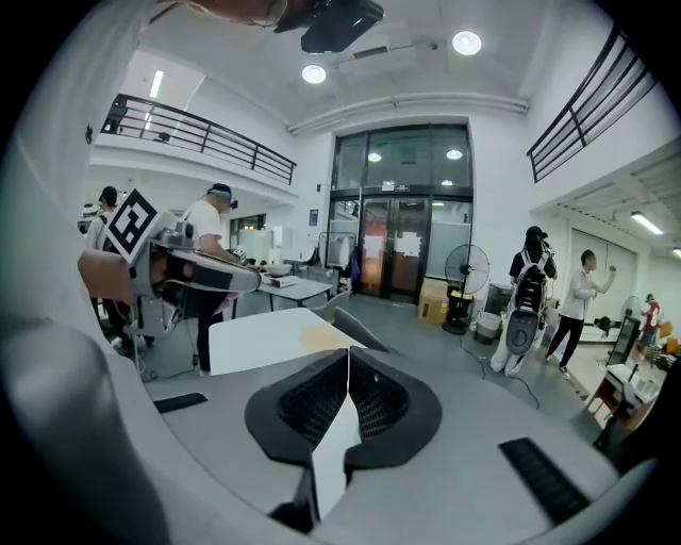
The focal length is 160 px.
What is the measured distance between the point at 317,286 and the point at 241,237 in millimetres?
4447

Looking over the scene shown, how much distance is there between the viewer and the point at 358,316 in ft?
9.030

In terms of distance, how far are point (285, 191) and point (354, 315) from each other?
360.2 cm

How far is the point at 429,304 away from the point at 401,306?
83.9 centimetres

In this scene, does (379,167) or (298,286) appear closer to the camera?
(298,286)

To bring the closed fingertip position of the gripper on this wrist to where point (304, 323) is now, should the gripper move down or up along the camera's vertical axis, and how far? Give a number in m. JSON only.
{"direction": "down", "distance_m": 0.223}

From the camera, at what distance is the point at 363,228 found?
3.797 m

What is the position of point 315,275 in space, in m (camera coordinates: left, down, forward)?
(0.734, 0.068, 3.661)

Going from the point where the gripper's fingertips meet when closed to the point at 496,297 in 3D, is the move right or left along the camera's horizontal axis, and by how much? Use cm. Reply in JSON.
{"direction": "right", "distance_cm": 241.9}

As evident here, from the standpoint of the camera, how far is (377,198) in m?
3.584

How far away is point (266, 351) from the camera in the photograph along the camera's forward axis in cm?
55.9

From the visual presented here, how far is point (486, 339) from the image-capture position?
1823 mm

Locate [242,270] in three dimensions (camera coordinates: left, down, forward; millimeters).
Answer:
(119, -2, 163)

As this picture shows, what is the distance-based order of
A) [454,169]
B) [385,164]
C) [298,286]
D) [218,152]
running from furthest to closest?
[385,164] → [454,169] → [218,152] → [298,286]

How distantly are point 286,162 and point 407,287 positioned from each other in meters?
4.673

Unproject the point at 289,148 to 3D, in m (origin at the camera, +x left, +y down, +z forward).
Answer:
(1.667, -3.598, 3.852)

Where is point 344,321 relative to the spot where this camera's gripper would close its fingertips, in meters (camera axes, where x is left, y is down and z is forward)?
(0.011, 0.232, 0.789)

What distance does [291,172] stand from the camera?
4.132 metres

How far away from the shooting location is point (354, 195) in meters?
3.734

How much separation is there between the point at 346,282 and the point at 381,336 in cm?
174.9

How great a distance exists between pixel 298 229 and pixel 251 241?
1.575m

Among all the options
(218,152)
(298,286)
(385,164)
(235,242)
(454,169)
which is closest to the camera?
(298,286)

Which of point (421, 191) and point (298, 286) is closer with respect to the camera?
point (298, 286)

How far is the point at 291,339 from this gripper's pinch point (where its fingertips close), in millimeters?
665

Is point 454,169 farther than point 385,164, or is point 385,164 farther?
point 385,164

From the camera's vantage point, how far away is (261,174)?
314.9cm

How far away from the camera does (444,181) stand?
2.883 meters
